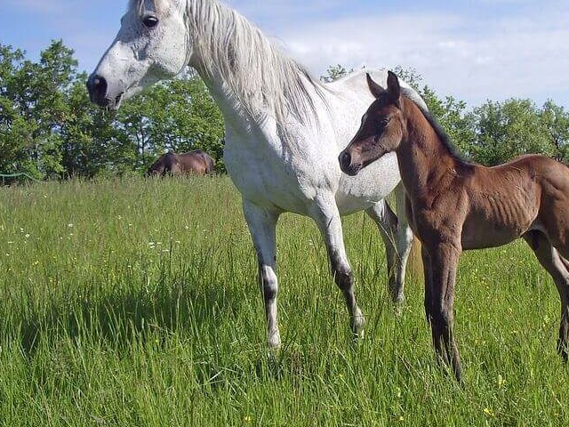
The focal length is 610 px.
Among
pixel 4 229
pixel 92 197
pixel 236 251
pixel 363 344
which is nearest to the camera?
pixel 363 344

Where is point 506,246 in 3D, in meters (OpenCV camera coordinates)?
(2.27, 0.34, 6.08)

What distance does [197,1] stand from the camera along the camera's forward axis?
3407mm

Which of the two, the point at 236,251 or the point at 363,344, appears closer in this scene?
the point at 363,344

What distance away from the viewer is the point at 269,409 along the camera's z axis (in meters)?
2.73

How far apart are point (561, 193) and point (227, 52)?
6.46 ft

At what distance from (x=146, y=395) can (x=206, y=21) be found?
200cm

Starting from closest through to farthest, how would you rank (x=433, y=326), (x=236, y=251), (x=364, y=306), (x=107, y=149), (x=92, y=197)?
(x=433, y=326) < (x=364, y=306) < (x=236, y=251) < (x=92, y=197) < (x=107, y=149)

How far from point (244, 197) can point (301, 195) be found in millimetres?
443

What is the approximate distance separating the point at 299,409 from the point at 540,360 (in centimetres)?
115

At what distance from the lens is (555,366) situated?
2.81 m

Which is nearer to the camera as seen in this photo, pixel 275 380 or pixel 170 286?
pixel 275 380

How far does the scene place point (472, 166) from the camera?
9.46 ft

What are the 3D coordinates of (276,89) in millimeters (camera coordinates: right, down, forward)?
(-48, -739, 3654)

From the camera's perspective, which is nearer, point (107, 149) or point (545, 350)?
point (545, 350)

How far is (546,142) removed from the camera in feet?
137

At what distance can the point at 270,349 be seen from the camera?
3.23 m

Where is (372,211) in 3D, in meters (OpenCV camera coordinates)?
(0.75, -0.02, 5.15)

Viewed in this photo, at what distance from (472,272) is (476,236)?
2192mm

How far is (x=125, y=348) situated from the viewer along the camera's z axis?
3.61m

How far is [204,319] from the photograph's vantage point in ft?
12.9

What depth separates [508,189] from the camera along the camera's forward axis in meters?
2.89

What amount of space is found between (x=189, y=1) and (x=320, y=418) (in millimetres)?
2284
